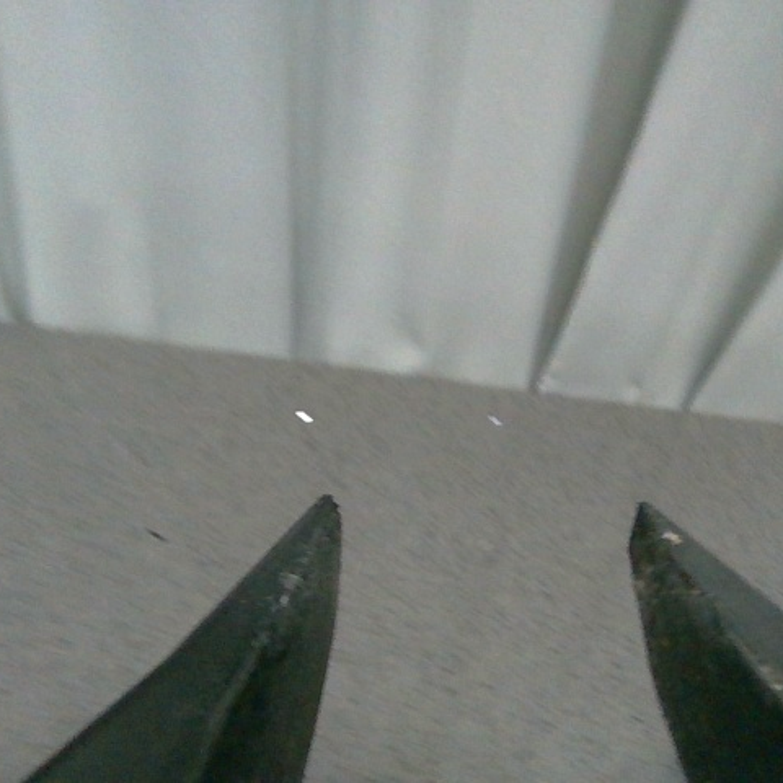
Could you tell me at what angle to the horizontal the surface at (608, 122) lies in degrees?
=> 89
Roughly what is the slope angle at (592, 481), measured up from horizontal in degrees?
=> 0
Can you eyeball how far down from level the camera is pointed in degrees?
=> 37
